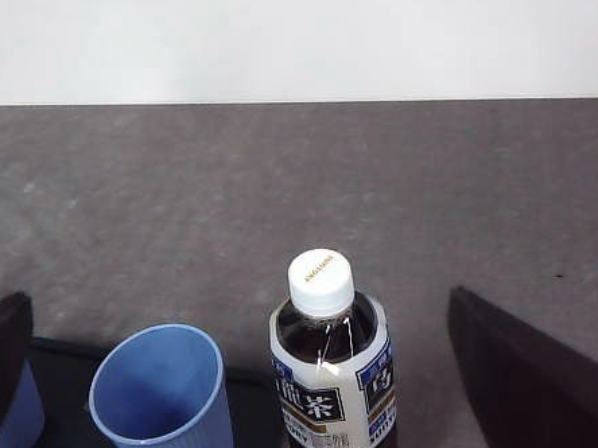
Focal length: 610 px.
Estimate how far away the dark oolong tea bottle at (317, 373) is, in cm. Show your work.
Real size ≈ 6.1 cm
Edges: (274, 379), (394, 363)
Size in pixels = √((394 - 274)² + (379 - 363)²) = 121 px
Depth = focal length · real size / size in pixels = 610 · 6.1 / 121 = 30.8 cm
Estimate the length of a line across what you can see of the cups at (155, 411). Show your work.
Real size ≈ 8.1 cm
Edges: (91, 419), (228, 402)
Size in pixels = √((228 - 91)² + (419 - 402)²) = 138 px
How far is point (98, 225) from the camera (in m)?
0.668
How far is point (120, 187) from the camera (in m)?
0.718
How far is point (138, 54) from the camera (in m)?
0.832
